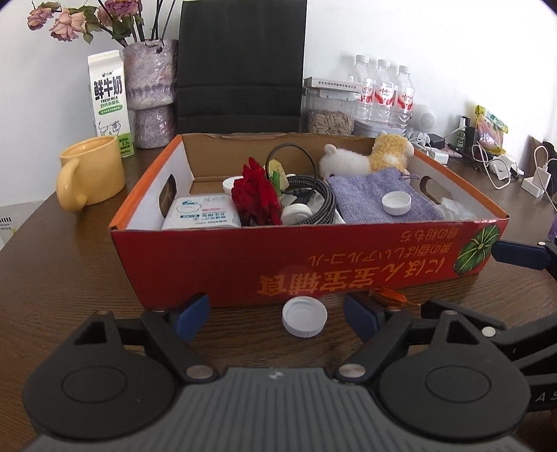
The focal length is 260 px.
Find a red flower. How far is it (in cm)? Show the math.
Position in the image: (254, 195)
Opposite edges: (234, 203), (273, 187)
Size in pixels = √((273 − 234)² + (203 − 187)²) = 42 px
Real size ≈ 3.4 cm
Depth = focal length × real size ÷ size in pixels = 260 × 3.4 ÷ 42 = 21.0 cm
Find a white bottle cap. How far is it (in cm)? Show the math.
Position in the image: (304, 314)
Opposite edges: (282, 317), (327, 317)
Size in pixels = 327 − 282 = 45 px
Real size ≈ 3.0 cm
Depth = focal length × real size ÷ size in pixels = 260 × 3.0 ÷ 45 = 17.3 cm
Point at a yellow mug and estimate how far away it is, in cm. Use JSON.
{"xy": [91, 176], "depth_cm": 27.2}
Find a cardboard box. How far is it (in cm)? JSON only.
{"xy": [265, 264], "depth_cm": 15.3}
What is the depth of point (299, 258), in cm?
15.4
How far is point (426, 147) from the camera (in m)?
0.544
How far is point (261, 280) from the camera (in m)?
0.161
